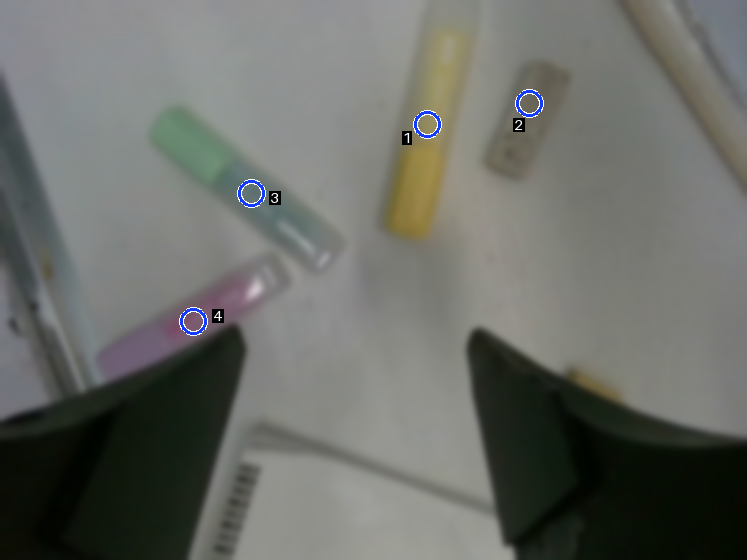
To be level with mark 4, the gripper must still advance 2.4 inches.
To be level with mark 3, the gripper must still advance 4.1 inches.
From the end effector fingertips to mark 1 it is 4.8 inches.
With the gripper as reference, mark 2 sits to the right.
